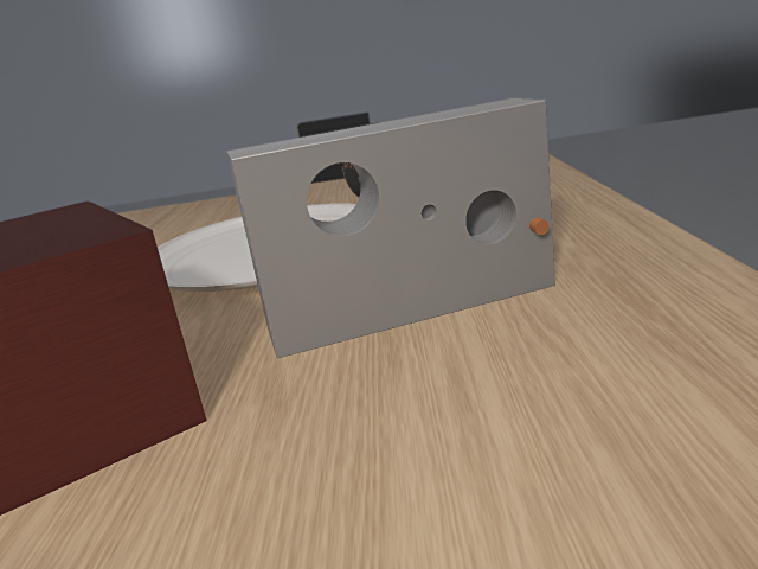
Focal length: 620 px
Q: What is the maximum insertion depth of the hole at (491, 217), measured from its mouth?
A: approximately 2.1 cm
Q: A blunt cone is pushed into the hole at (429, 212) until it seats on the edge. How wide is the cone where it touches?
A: approximately 0.8 cm
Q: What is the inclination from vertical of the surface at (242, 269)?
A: approximately 90°
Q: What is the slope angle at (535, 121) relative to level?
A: approximately 90°
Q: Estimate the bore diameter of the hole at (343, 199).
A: approximately 3.5 cm
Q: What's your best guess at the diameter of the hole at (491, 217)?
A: approximately 2.9 cm
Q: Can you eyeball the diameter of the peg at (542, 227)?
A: approximately 0.8 cm
